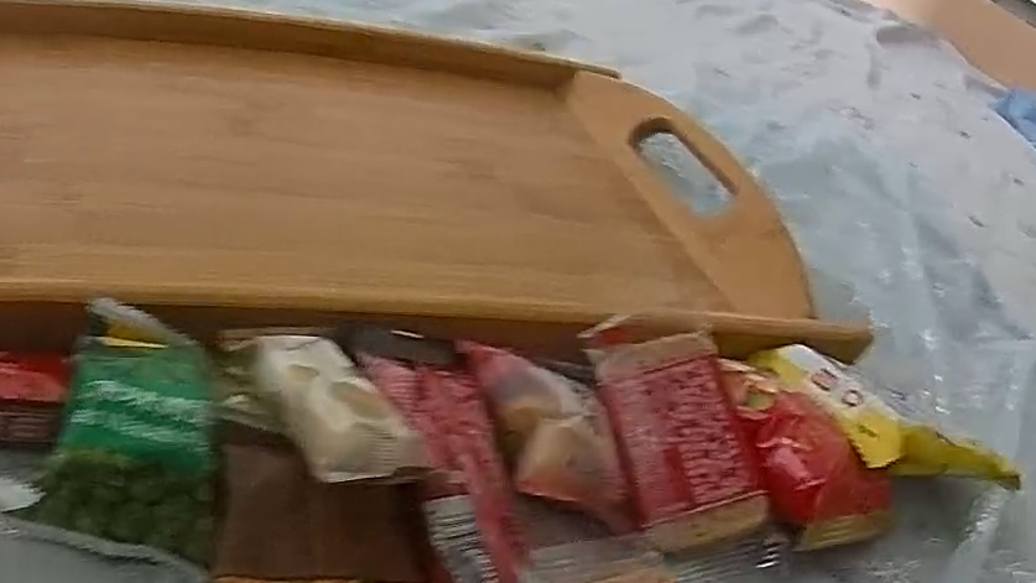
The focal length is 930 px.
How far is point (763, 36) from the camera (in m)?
0.803
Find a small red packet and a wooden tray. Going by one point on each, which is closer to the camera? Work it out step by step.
Small red packet: pixel (692, 473), depth ≈ 25.0 cm
Wooden tray: pixel (211, 166), depth ≈ 33.2 cm
Comparison: 25.0 < 33.2
Closer: small red packet
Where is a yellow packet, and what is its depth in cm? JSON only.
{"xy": [897, 446], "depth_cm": 25.8}
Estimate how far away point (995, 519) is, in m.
0.266
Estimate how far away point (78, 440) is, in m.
0.192
